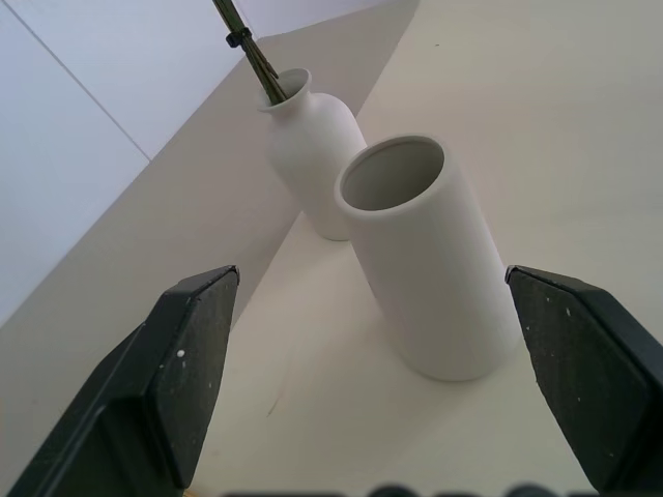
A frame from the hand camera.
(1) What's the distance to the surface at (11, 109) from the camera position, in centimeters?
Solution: 53.9 centimeters from the camera.
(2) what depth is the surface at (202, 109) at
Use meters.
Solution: The camera is 0.773 meters from the surface at (202, 109).
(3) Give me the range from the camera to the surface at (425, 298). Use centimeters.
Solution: Looks like 19.4 centimeters.
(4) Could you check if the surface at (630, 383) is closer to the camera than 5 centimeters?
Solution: No.
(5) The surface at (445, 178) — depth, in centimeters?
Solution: Maybe 16.3 centimeters.
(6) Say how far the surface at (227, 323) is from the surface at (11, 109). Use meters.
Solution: They're about 0.638 meters apart.
